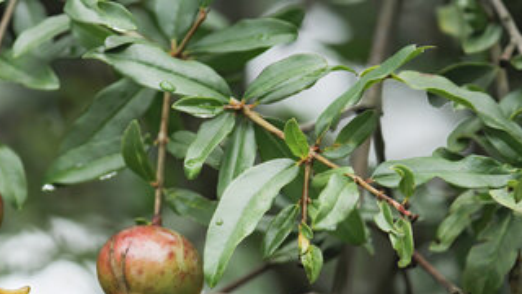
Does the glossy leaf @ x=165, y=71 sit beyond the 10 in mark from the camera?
yes

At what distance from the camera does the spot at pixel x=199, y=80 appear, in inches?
~22.8 in

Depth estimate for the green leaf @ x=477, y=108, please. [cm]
~55.2 cm

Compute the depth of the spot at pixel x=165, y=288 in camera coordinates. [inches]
~21.7 in

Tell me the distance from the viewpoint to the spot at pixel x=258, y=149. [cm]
~59.6 cm

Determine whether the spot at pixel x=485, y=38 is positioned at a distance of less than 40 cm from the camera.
no

